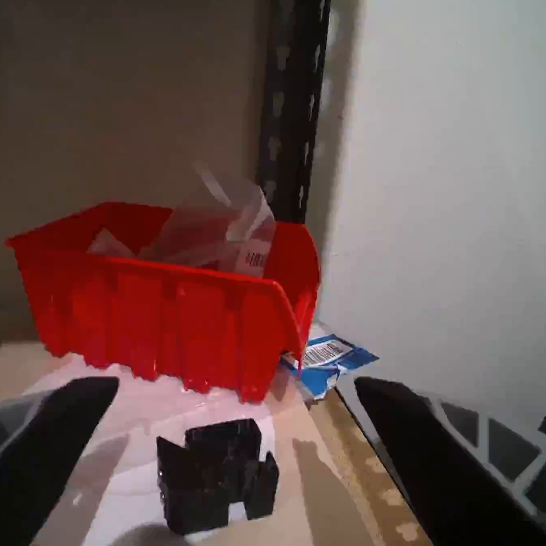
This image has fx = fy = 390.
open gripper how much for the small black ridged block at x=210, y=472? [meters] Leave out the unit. 0.043
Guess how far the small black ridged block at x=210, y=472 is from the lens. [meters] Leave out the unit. 0.138
